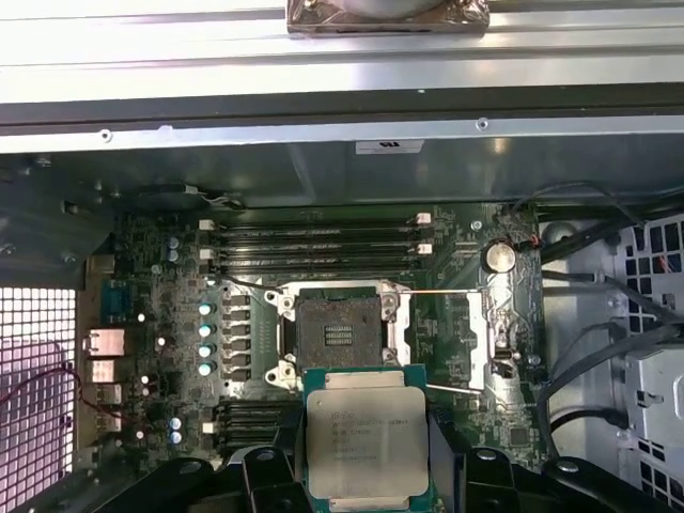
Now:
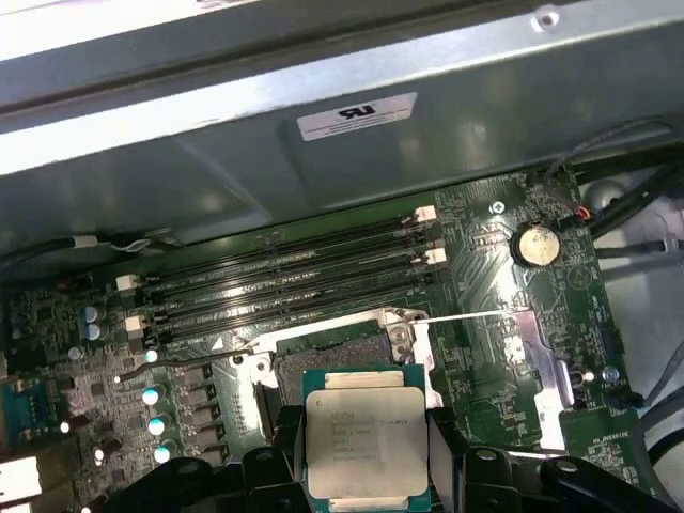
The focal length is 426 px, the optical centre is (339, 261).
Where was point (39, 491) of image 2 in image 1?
[122, 353]
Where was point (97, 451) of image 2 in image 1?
[159, 339]
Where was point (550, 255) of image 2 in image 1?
[507, 266]
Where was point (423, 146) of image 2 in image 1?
[427, 171]
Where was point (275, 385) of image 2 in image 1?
[293, 319]
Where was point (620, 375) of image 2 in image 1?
[541, 361]
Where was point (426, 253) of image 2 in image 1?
[419, 246]
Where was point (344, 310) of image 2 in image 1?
[353, 276]
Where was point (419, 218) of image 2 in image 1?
[419, 220]
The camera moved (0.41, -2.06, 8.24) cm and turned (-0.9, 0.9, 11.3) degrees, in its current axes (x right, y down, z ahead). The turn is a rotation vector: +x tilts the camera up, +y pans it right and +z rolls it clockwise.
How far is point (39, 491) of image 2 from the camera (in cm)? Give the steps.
Match in image 1: (122, 353)
Lens distortion: small
Corrected for the turn = (122, 353) rotated by (0.9, -0.9, -11.3) degrees = (136, 388)
Parallax in y = 388 − 491 = -103 px
Pixels from centre = 388 − 261 = 127 px
Depth = (focal length × move down − pixels from centre × move ahead) / parallax = (426 × (-2.06) − 127 × 8.24) / (-103) = (-877.56 − 1046.48) / (-103) = -1924.04 / (-103) = 18.7 cm
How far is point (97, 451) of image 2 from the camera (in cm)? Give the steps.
Match in image 1: (159, 339)
Lens distortion: small
Corrected for the turn = (159, 339) rotated by (0.9, -0.9, -11.3) degrees = (170, 367)
Parallax in y = 367 − 451 = -84 px
Pixels from centre = 367 − 261 = 106 px
Depth = (focal length × move down − pixels from centre × move ahead) / parallax = (426 × (-2.06) − 106 × 8.24) / (-84) = (-877.56 − 873.44) / (-84) = -1751 / (-84) = 20.8 cm
